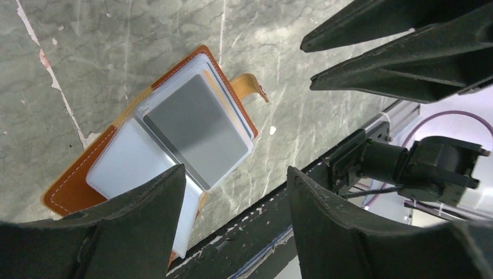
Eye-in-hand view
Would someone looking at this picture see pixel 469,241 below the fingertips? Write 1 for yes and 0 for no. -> 1
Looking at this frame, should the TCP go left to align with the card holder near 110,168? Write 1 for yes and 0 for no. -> 1
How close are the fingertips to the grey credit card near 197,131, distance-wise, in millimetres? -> Approx. 64 mm
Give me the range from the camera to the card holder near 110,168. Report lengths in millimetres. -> Approx. 147 mm
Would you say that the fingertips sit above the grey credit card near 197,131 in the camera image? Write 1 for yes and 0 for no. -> 0
